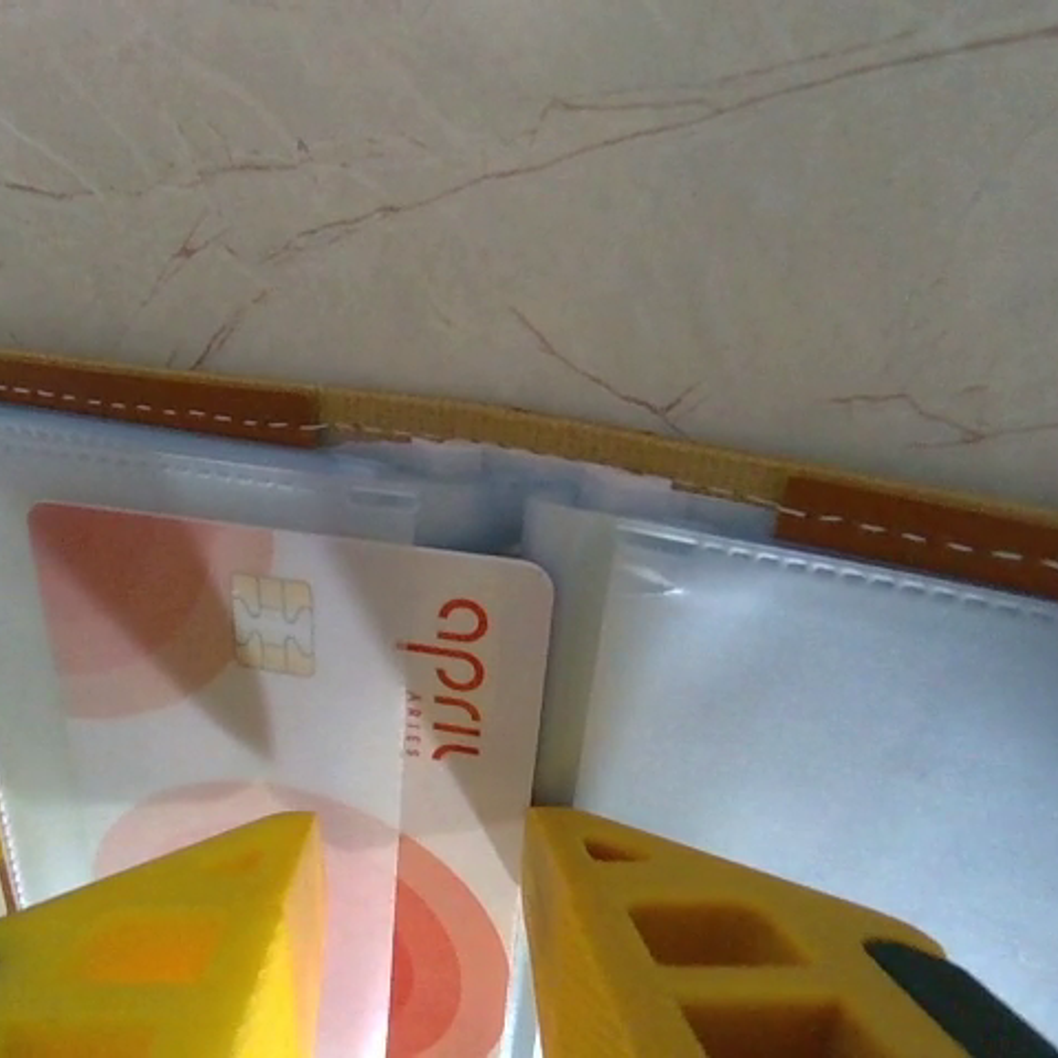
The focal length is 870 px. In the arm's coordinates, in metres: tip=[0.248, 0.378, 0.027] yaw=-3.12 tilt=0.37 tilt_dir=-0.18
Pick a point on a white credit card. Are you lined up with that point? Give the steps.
White credit card: at (373, 662)
Spot straight below the gripper: (429, 840)
Error right in the picture ≈ -0.006 m
Error up in the picture ≈ 0.023 m
Picture right, in the arm's axes = (cos(yaw), sin(yaw)) = (cos(-3.12), sin(-3.12)) = (-1.000, -0.022)
Picture up, in the arm's axes = (-sin(yaw), cos(yaw)) = (0.022, -1.000)
Move = error right · picture right + error up · picture up = -0.006 · (-1.000, -0.022) + 0.023 · (0.022, -1.000) = (0.007, -0.023) m
Goal = tip + move = (0.248, 0.378) + (0.007, -0.023) = (0.255, 0.355) m
Length of the move = √(0.007² + (-0.023)²) = 0.024 m
Lined up (within 0.02 m)? 0.024 ≥ 0.02, so no
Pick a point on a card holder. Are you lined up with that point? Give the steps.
Card holder: at (87, 389)
Spot straight below the gripper: (429, 840)
Error right in the picture ≈ -0.039 m
Error up in the picture ≈ 0.048 m
Picture right, in the arm's axes = (cos(yaw), sin(yaw)) = (cos(-3.12), sin(-3.12)) = (-1.000, -0.022)
Picture up, in the arm's axes = (-sin(yaw), cos(yaw)) = (0.022, -1.000)
Move = error right · picture right + error up · picture up = -0.039 · (-1.000, -0.022) + 0.048 · (0.022, -1.000) = (0.040, -0.047) m
Goal = tip + move = (0.248, 0.378) + (0.040, -0.047) = (0.288, 0.331) m
Length of the move = √(0.040² + (-0.047)²) = 0.062 m
Lined up (within 0.02 m)? 0.062 ≥ 0.02, so no
